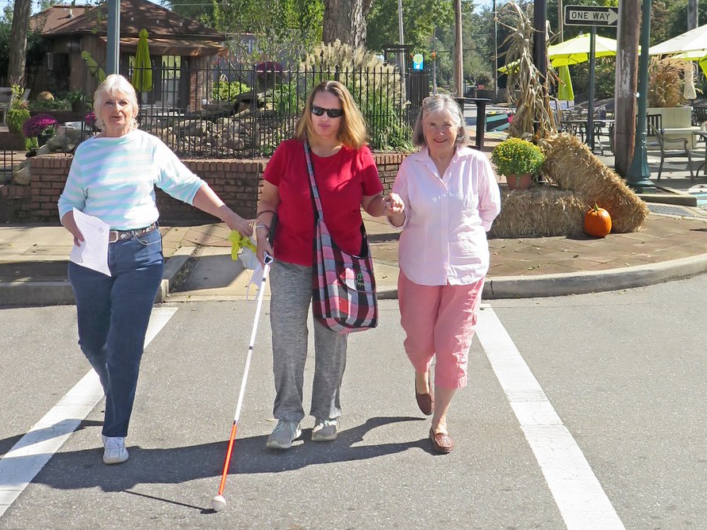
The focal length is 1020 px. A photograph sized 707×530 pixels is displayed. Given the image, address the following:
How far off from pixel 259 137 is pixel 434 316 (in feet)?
28.6

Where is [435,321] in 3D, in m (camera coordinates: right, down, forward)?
(0.41, 0.29, 5.14)

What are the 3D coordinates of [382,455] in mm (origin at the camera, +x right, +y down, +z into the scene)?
(144, 930, 4987)

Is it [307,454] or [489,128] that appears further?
[489,128]

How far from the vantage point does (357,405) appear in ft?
19.2

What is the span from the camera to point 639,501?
436 centimetres

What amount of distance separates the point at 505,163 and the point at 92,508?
808 cm

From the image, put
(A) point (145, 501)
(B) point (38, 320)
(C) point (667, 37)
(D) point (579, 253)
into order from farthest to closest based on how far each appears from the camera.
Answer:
(C) point (667, 37) > (D) point (579, 253) > (B) point (38, 320) > (A) point (145, 501)

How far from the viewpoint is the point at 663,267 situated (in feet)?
31.0

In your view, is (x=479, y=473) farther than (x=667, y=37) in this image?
No

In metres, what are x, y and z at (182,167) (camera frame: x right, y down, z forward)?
(-0.86, -0.49, 5.10)

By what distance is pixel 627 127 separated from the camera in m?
15.1

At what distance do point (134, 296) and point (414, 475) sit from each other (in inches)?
61.7

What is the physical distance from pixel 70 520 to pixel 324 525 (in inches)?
40.9

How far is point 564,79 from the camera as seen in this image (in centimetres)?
2646

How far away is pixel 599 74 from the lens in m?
54.9

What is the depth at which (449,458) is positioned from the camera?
4944mm

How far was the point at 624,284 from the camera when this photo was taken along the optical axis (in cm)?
917

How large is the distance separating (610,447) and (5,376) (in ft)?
12.2

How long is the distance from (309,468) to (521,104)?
8370mm

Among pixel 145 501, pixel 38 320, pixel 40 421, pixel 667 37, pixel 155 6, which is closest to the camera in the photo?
pixel 145 501

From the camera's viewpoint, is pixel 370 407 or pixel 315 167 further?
pixel 370 407

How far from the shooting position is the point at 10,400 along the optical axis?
19.3 feet
